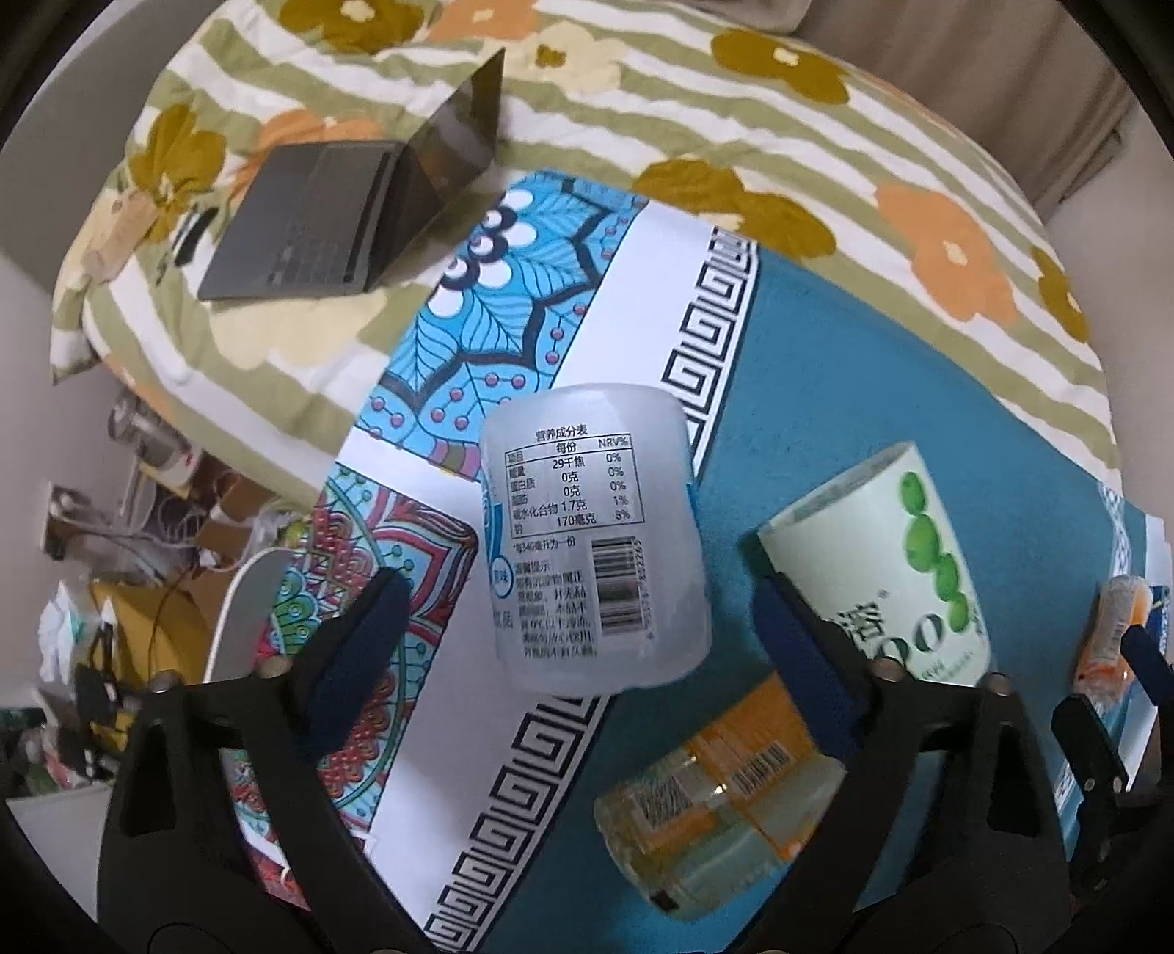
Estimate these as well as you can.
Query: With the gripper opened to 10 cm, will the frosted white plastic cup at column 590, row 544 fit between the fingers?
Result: Yes.
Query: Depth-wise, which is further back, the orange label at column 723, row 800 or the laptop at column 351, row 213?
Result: laptop
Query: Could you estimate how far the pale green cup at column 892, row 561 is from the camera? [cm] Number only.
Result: 10.0
